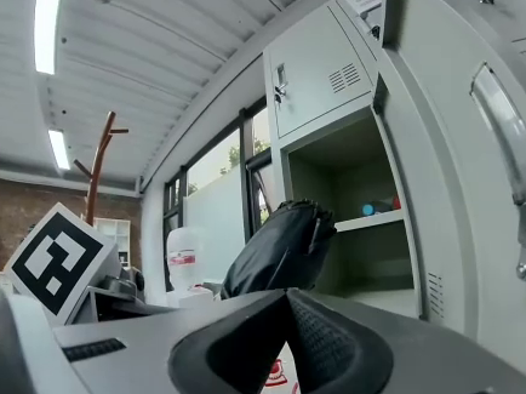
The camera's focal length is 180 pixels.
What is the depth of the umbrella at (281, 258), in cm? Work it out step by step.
Actual size ~ 7.5 cm
Edge pixels: (252, 237), (316, 283)
Apparent size = sqrt((316 - 252)**2 + (283 - 237)**2) = 79 px
Distance from the camera = focal length * actual size / apparent size = 180 * 7.5 / 79 = 17.1 cm
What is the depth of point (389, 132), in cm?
30.3
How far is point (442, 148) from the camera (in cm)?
14.9
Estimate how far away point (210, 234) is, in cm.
204.8
